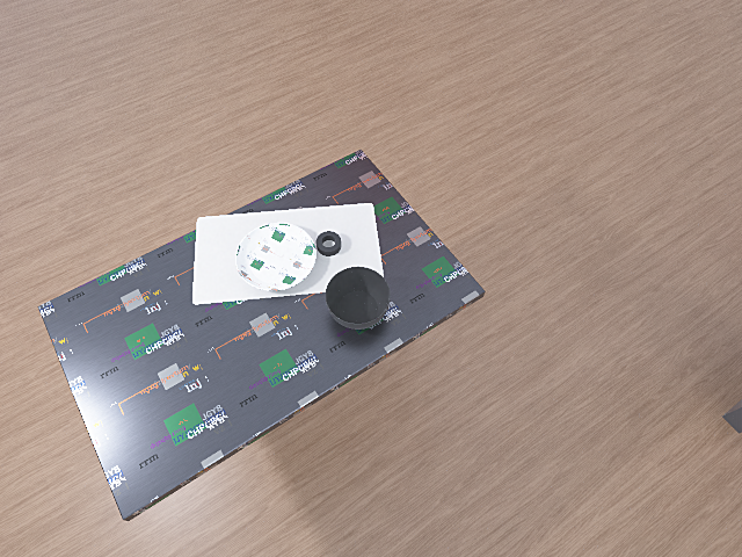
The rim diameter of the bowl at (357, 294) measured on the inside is 131mm.
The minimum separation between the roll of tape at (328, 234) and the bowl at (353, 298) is 85mm.
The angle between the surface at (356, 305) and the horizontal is 0°.
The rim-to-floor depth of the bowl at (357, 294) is 63mm.
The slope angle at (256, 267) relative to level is 2°.
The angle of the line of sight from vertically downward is 30°.
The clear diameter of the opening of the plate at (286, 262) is 174mm.
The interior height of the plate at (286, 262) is 22mm.
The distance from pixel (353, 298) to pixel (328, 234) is 167mm.
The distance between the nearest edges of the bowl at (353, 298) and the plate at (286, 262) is 68mm.
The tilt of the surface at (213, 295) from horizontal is 0°.
